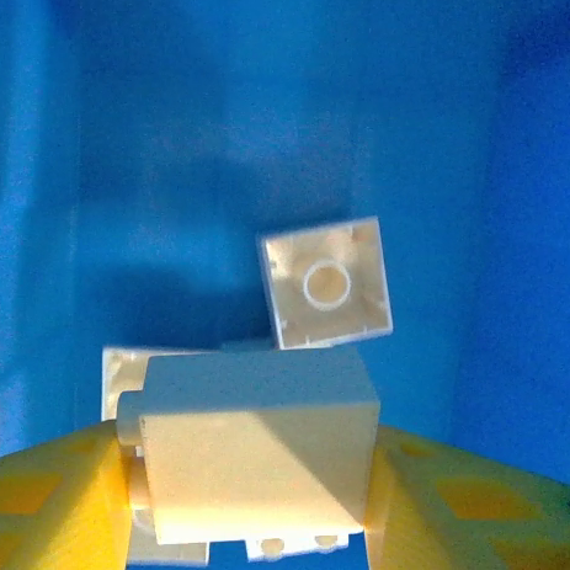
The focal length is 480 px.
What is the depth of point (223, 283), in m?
0.150
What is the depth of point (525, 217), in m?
0.135
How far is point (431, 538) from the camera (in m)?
0.056
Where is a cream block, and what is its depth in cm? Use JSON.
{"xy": [252, 441], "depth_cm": 8.2}
